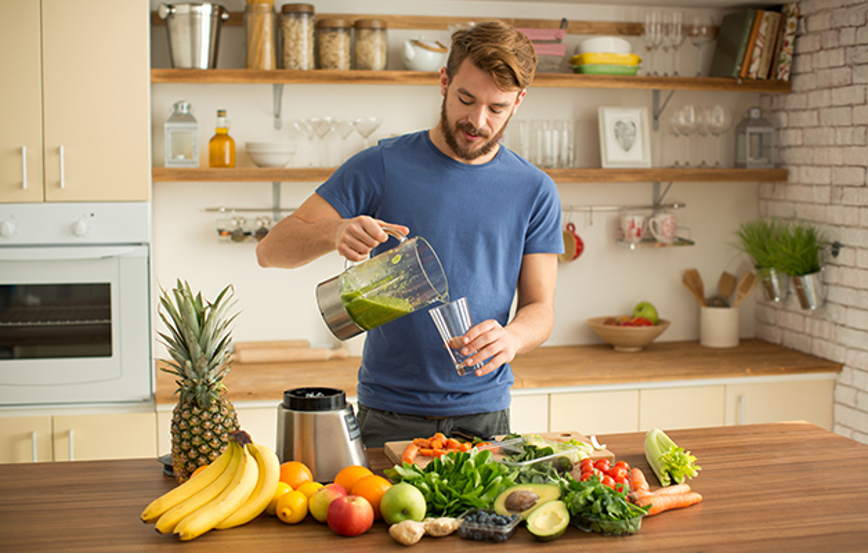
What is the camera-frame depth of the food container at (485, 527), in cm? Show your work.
Edges: (460, 523), (516, 528)
Actual span across the line of sight ≈ 9.4 cm
Span in pixels = sqrt((516 - 460)^2 + (528 - 523)^2) = 56 px
Focal length ≈ 880 px
Distance from the camera = focal length * actual span / span in pixels = 880 * 9.4 / 56 = 147.7 cm
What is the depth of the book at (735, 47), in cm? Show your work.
Edges: (740, 10), (723, 77)
Actual span across the line of sight ≈ 30.1 cm
Span in pixels = sqrt((740 - 723)^2 + (77 - 10)^2) = 69 px
Distance from the camera = focal length * actual span / span in pixels = 880 * 30.1 / 69 = 383.9 cm
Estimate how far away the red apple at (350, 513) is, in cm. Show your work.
Edges: (326, 515), (374, 515)
Actual span across the line of sight ≈ 8.1 cm
Span in pixels = 374 - 326 = 48 px
Distance from the camera = focal length * actual span / span in pixels = 880 * 8.1 / 48 = 148.5 cm
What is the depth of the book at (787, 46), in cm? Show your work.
Edges: (792, 2), (779, 80)
Actual span across the line of sight ≈ 33.8 cm
Span in pixels = sqrt((792 - 779)^2 + (80 - 2)^2) = 79 px
Distance from the camera = focal length * actual span / span in pixels = 880 * 33.8 / 79 = 376.5 cm
